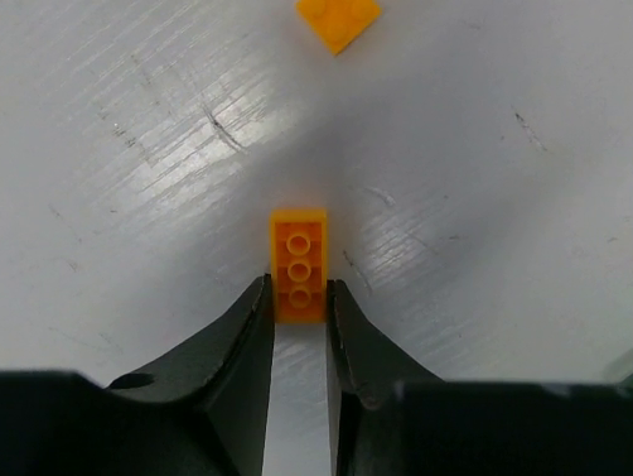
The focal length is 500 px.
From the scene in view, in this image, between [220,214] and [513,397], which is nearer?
[513,397]

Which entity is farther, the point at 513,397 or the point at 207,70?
the point at 207,70

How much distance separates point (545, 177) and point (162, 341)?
0.128m

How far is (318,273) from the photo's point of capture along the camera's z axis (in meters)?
0.141

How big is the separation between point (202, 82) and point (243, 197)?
0.034 meters

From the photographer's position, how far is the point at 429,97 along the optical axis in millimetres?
137

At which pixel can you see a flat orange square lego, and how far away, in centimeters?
[338,6], 12.3 centimeters

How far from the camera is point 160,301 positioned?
0.504ft

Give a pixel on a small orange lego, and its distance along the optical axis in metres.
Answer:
(298, 263), 0.141 metres

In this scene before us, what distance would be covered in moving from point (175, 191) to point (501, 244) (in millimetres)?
98

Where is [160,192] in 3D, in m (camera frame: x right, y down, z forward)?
(-0.046, -0.013, 0.144)

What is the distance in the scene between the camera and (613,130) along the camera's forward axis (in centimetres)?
14.0

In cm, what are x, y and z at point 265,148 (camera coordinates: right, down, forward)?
(-1.5, -2.6, 14.1)

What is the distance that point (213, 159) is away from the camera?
0.141 meters

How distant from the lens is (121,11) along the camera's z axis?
5.13 inches

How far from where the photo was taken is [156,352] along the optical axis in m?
0.159

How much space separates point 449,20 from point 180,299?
112 millimetres

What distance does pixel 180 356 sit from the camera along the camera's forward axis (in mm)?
88

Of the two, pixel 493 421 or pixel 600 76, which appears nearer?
pixel 493 421
